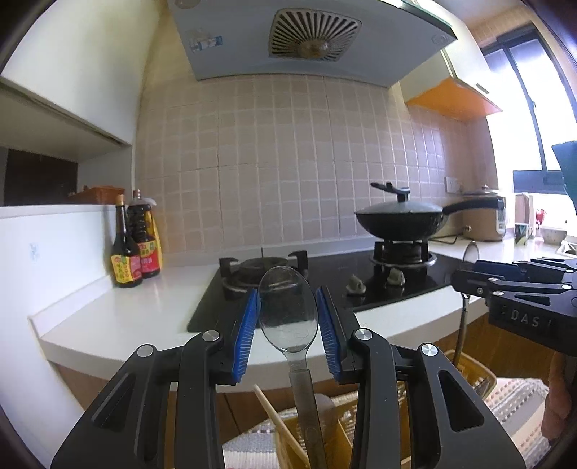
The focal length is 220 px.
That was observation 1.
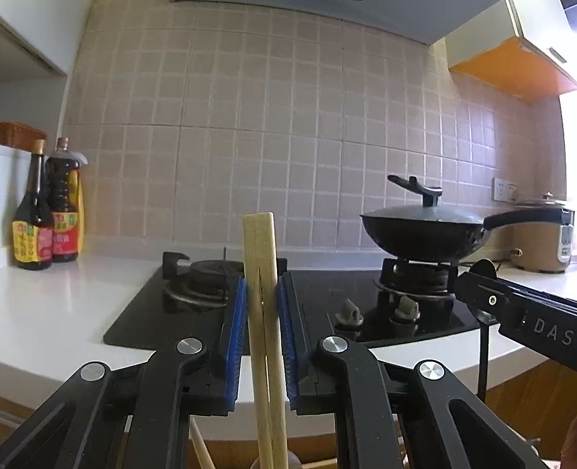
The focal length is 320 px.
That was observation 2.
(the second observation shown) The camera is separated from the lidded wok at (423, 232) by 53.3 cm.
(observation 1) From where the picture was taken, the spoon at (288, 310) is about 11.3 cm away.
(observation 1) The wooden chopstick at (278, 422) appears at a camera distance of 11.1 cm.
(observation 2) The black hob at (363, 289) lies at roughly 63.0 cm from the camera.
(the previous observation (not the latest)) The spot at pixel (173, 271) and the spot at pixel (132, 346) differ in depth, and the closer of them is the spot at pixel (132, 346).
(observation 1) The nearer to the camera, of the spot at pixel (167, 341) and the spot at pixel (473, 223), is the spot at pixel (167, 341).
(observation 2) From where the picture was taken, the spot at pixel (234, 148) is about 79.4 cm away.
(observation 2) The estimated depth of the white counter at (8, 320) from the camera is 26.9 cm.
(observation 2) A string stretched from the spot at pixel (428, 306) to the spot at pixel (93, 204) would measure 82.8 cm.
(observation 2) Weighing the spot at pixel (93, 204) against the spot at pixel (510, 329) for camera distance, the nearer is the spot at pixel (510, 329).
